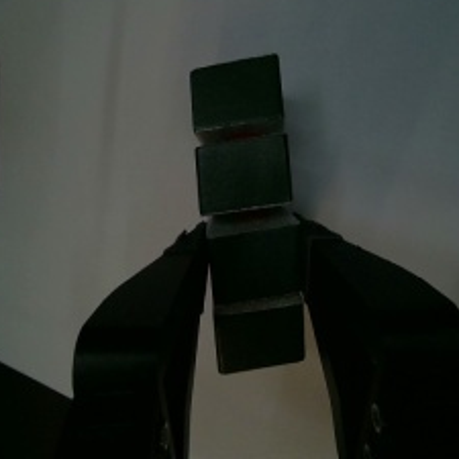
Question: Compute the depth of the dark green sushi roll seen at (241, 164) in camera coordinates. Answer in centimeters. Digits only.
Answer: 11.1

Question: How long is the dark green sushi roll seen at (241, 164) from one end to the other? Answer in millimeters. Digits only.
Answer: 32

